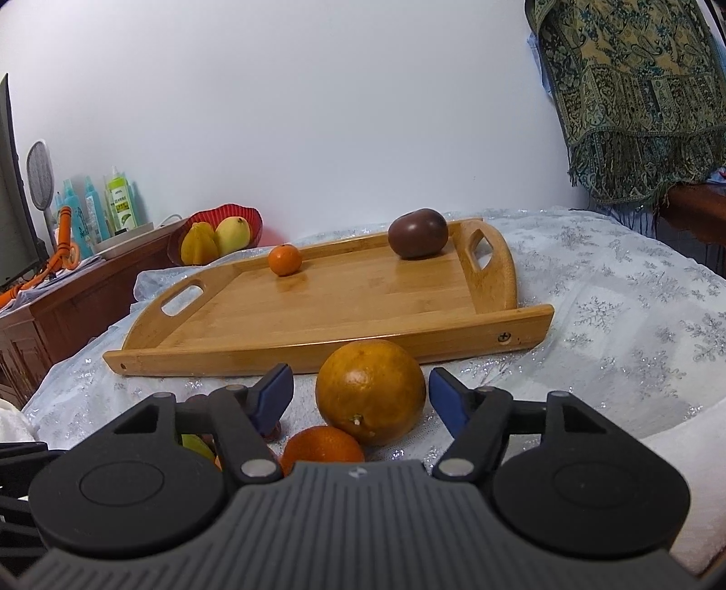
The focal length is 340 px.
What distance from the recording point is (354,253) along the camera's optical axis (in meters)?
0.432

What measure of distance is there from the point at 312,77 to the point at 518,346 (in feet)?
2.366

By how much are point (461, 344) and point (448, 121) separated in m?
0.617

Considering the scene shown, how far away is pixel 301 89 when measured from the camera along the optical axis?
665 mm

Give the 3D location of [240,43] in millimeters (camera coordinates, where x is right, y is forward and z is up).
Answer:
(-294, 630, 604)

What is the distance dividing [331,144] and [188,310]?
20.12 inches

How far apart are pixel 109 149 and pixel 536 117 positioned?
120.1 cm

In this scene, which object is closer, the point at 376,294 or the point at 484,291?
the point at 484,291

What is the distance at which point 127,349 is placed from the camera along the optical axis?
0.889 ft

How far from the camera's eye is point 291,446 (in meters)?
0.137

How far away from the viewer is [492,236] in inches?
10.79

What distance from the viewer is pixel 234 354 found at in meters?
0.223

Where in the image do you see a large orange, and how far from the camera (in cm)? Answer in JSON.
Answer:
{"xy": [371, 391], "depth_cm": 13.9}

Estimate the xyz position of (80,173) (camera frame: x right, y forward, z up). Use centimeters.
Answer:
(-98.1, 83.2, 40.9)

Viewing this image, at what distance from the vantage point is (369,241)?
431 millimetres

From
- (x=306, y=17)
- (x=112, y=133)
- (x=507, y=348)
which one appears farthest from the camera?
(x=112, y=133)

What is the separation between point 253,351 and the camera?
0.715 ft

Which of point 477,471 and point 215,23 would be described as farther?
point 215,23

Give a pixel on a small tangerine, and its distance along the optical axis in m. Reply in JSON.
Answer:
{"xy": [323, 447], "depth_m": 0.130}
